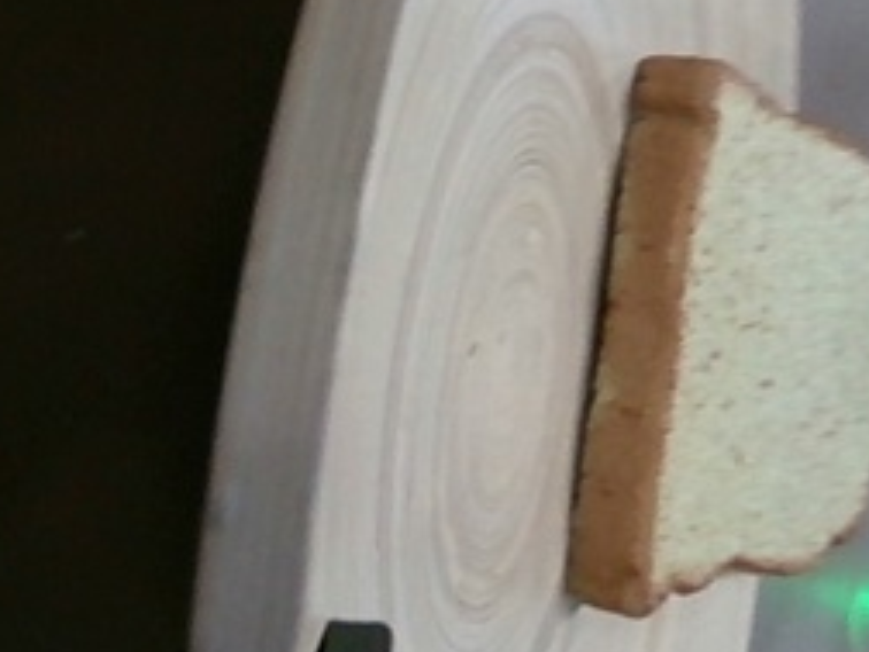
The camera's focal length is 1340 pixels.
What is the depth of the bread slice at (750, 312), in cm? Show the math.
Real size ~ 9.8 cm
Opposite edges: (714, 574), (779, 109)
Apparent size = sqrt((779 - 714)**2 + (574 - 109)**2) = 470 px
Distance from the camera = focal length * real size / apparent size = 1340 * 9.8 / 470 = 27.9 cm
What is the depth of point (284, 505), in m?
0.106
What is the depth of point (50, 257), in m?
0.159
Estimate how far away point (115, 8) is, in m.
0.166
